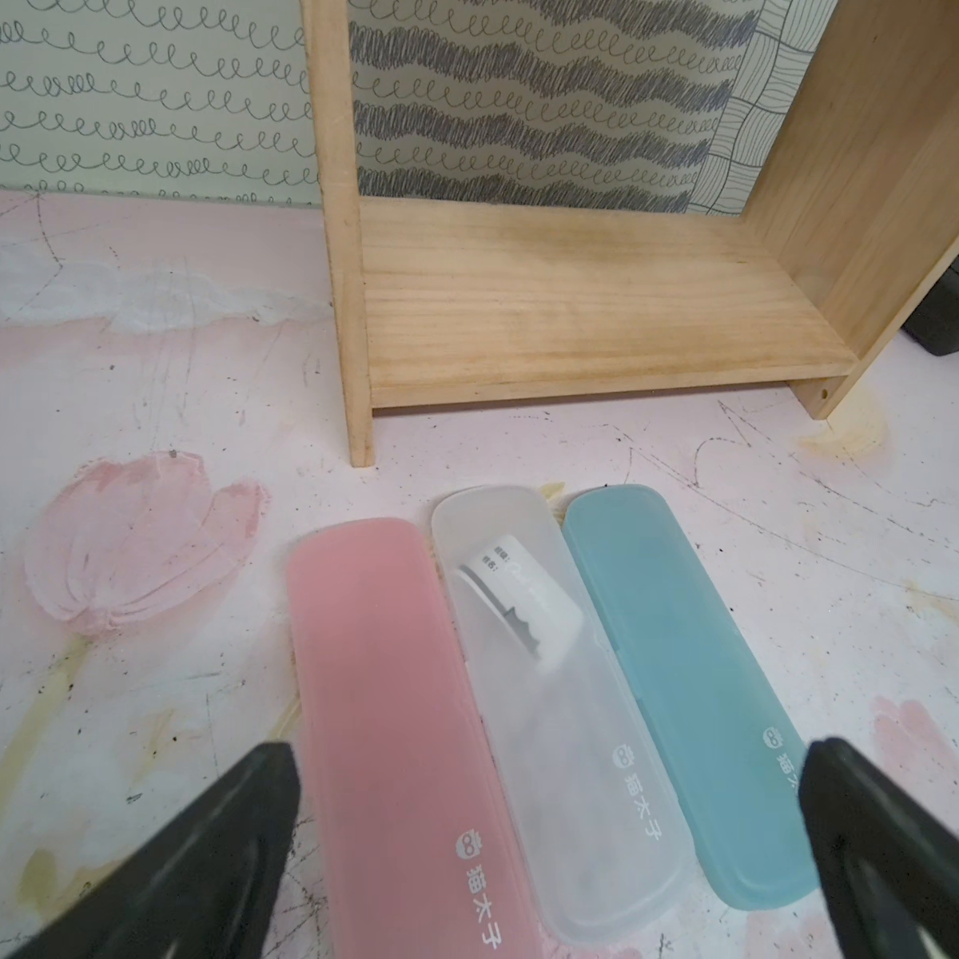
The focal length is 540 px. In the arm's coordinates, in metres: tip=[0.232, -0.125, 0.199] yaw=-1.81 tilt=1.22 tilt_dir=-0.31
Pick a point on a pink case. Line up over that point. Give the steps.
Pink case: at (418, 844)
Going straight down, the gripper lands at: (475, 896)
Error right in the picture ≈ -0.026 m
Error up in the picture ≈ 0.016 m
Picture right, in the arm's axes = (cos(yaw), sin(yaw)) = (cos(-1.81), sin(-1.81)) = (-0.237, -0.972)
Picture up, in the arm's axes = (-sin(yaw), cos(yaw)) = (0.972, -0.237)
Move = error right · picture right + error up · picture up = -0.026 · (-0.237, -0.972) + 0.016 · (0.972, -0.237) = (0.022, 0.021) m
New position = tip + move = (0.232, -0.125) + (0.022, 0.021) = (0.254, -0.104) m
Length of the move = √(0.022² + 0.021²) = 0.030 m
Lined up before the move (within 0.02 m)? 0.030 ≥ 0.02, so no
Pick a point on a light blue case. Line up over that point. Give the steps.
Light blue case: at (727, 741)
Going straight down, the gripper lands at: (475, 896)
Error right in the picture ≈ 0.121 m
Error up in the picture ≈ 0.060 m
Picture right, in the arm's axes = (cos(yaw), sin(yaw)) = (cos(-1.81), sin(-1.81)) = (-0.237, -0.972)
Picture up, in the arm's axes = (-sin(yaw), cos(yaw)) = (0.972, -0.237)
Move = error right · picture right + error up · picture up = 0.121 · (-0.237, -0.972) + 0.060 · (0.972, -0.237) = (0.030, -0.132) m
New position = tip + move = (0.232, -0.125) + (0.030, -0.132) = (0.262, -0.257) m
Length of the move = √(0.030² + (-0.132)²) = 0.135 m
Lined up before the move (within 0.02 m)? 0.135 ≥ 0.02, so no
